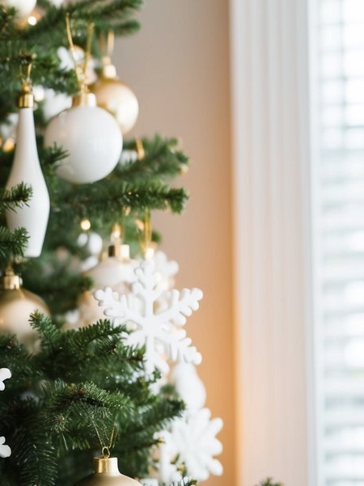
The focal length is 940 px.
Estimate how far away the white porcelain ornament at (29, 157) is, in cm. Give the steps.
Endpoints: (28, 74), (28, 257)
Real size ~ 21.3 cm
Size in pixels = 257 - 74 = 183 px
Distance from the camera = focal length * real size / size in pixels = 940 * 21.3 / 183 = 109.4 cm
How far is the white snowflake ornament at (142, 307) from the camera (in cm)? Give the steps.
Endpoints: (131, 276), (199, 362)
Real size ~ 12.8 cm
Size in pixels = sqrt((199 - 131)**2 + (362 - 276)**2) = 110 px
Distance from the camera = focal length * real size / size in pixels = 940 * 12.8 / 110 = 109.4 cm
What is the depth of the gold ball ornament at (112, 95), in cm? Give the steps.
Endpoints: (98, 76), (135, 125)
Real size ~ 9.0 cm
Size in pixels = sqrt((135 - 98)**2 + (125 - 76)**2) = 61 px
Distance from the camera = focal length * real size / size in pixels = 940 * 9.0 / 61 = 138.7 cm
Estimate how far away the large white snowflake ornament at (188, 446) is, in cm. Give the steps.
Endpoints: (200, 408), (200, 482)
Real size ~ 9.8 cm
Size in pixels = 482 - 408 = 74 px
Distance from the camera = focal length * real size / size in pixels = 940 * 9.8 / 74 = 124.5 cm
